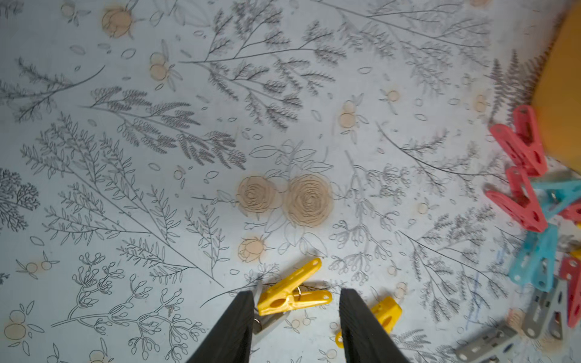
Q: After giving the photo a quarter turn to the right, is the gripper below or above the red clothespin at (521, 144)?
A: Above
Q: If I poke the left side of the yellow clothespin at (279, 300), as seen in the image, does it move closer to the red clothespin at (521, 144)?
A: Yes
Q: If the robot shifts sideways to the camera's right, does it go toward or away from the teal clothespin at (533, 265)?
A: Toward
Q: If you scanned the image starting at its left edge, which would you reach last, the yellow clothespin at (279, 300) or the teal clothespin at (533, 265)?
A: The teal clothespin
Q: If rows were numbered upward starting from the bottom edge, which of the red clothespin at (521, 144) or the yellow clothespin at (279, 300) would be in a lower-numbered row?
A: The yellow clothespin
